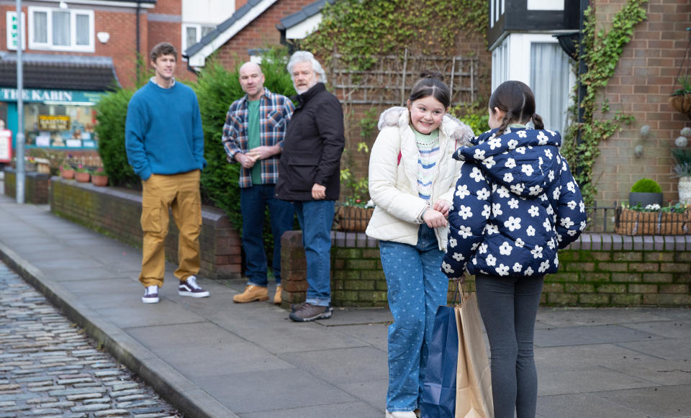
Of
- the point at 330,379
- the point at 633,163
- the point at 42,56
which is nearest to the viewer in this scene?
the point at 330,379

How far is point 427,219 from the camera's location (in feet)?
13.3

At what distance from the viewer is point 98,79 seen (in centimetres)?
3438

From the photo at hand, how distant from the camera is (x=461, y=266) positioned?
12.1ft

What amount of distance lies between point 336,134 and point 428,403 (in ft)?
9.82

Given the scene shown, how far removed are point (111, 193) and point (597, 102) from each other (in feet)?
24.1

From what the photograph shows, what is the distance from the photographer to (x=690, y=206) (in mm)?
7695

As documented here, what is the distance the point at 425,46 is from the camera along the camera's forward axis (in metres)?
14.5

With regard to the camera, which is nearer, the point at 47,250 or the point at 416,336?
the point at 416,336

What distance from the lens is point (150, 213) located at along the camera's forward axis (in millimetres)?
7535

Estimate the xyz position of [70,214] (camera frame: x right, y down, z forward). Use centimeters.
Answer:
(-513, 9, 1553)

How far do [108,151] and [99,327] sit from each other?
788 cm

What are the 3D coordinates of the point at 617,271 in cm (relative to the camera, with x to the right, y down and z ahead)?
(237, 55, 727)

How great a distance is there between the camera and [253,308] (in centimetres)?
732

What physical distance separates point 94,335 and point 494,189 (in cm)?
415

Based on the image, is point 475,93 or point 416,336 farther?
point 475,93

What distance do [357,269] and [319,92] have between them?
1618 millimetres

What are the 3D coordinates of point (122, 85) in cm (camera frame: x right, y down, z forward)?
(-931, -515, 3488)

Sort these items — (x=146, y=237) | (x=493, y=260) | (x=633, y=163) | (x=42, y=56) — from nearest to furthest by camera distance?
(x=493, y=260)
(x=146, y=237)
(x=633, y=163)
(x=42, y=56)

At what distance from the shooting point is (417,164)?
4254mm

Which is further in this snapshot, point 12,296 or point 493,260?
point 12,296

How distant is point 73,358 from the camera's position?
607cm

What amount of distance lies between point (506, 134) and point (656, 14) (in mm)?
8127
